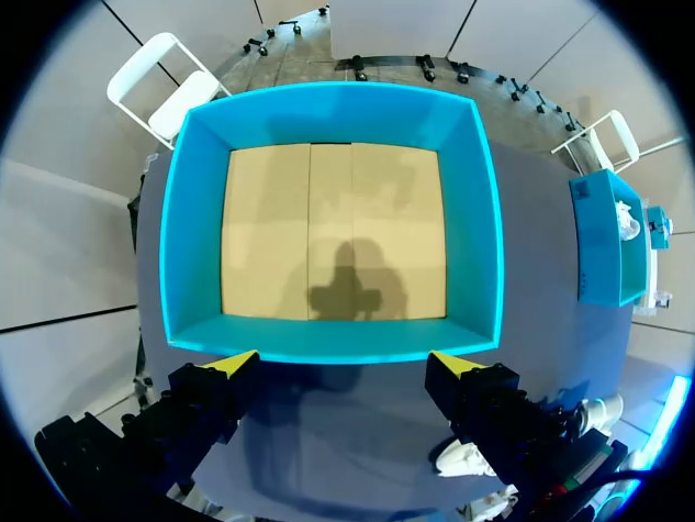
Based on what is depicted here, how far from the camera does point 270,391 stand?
334mm

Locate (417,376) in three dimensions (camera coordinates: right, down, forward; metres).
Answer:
(0.117, 0.190, 0.339)

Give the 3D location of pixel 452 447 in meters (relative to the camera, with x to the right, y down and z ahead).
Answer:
(0.209, 0.364, 0.309)

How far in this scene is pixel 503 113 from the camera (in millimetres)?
1157

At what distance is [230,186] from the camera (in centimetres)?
33.7

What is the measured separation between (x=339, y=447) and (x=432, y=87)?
181.5cm

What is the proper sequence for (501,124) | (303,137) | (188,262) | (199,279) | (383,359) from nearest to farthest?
(383,359) < (188,262) < (199,279) < (303,137) < (501,124)

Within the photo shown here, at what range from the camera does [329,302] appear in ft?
1.10

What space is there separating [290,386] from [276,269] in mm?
193

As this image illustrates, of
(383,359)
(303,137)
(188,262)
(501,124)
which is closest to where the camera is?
(383,359)

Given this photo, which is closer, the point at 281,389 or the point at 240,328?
the point at 240,328

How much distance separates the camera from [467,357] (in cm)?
34.2

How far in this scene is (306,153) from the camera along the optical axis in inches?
13.39

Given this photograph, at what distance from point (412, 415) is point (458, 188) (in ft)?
1.25

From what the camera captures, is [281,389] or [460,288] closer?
[460,288]

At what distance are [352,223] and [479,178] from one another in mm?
188

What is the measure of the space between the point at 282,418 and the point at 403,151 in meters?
0.50

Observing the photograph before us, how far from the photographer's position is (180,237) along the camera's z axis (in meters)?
0.23

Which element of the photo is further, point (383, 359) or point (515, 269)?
point (515, 269)

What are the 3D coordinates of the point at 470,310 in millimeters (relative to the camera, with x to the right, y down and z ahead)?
(157, 62, 263)

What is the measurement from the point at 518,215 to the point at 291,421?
567 mm

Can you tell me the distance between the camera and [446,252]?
0.34 metres

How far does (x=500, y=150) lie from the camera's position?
355 mm
